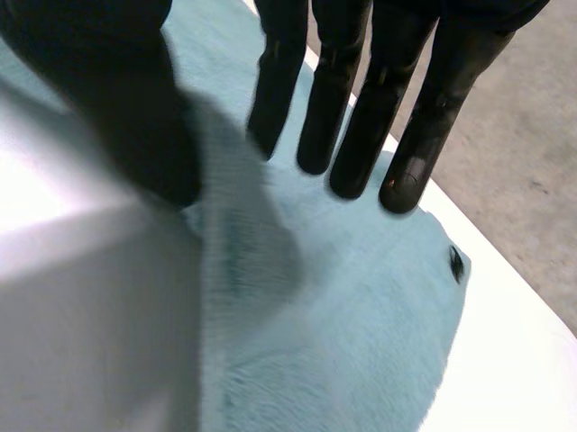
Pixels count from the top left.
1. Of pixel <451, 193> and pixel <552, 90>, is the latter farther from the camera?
No.
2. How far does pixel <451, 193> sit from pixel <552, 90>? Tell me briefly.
From pixel <552, 90> to pixel <451, 193> it is 20 cm.
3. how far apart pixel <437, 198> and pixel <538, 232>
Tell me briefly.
The distance separating pixel <437, 198> and pixel <538, 232> is roughly 16 cm.
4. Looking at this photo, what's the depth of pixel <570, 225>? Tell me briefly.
Judging by eye, pixel <570, 225> is 53 cm from the camera.
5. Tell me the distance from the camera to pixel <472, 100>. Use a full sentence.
From the viewpoint of this photo, pixel <472, 100> is 55 cm away.
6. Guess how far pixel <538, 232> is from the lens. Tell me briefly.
Pixel <538, 232> appears at a camera distance of 55 cm.
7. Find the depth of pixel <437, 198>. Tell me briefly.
The camera sees pixel <437, 198> at a depth of 57 cm.
